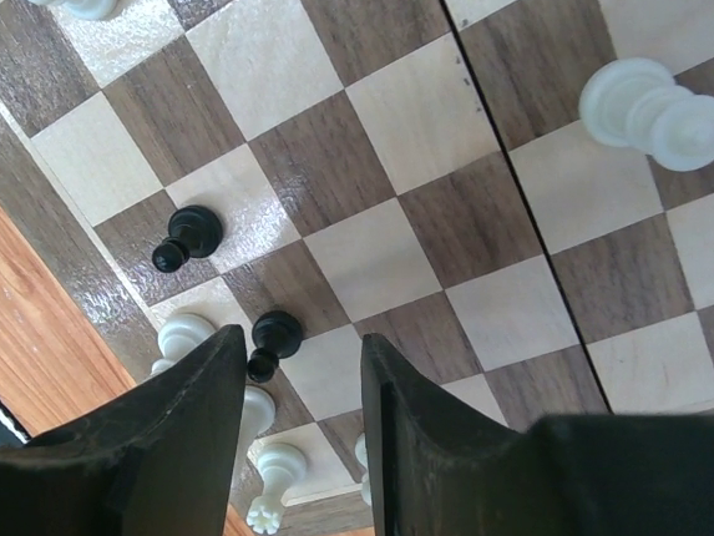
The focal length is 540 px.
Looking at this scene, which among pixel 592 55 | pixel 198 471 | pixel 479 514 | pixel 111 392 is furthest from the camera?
pixel 111 392

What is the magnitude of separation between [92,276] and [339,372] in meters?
0.086

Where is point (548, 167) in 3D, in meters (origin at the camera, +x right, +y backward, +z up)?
(0.047, -0.135, 0.025)

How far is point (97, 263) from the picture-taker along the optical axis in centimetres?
16.6

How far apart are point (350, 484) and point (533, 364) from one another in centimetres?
8.1

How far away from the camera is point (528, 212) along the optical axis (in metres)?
0.142

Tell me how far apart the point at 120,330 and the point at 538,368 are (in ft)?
0.445

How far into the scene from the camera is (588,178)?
135 mm

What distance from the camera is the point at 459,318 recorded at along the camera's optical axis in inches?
6.18

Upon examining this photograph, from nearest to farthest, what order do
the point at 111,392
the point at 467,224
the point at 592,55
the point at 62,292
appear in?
the point at 592,55
the point at 467,224
the point at 62,292
the point at 111,392

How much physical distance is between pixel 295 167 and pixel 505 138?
0.054 m

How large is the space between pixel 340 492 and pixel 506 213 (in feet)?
0.394

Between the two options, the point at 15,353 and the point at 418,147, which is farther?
the point at 15,353

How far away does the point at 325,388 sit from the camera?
17.5 cm

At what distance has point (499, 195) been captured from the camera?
0.140m

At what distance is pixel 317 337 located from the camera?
0.167 metres

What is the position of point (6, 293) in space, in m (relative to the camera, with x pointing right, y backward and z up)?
(-0.143, -0.208, -0.010)

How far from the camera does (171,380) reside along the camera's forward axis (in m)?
0.098

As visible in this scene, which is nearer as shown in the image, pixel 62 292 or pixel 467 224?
pixel 467 224

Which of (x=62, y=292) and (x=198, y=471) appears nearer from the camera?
(x=198, y=471)

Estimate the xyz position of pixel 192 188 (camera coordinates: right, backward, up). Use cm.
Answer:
(-4.7, -15.0, 2.3)

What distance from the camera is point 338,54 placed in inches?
5.10
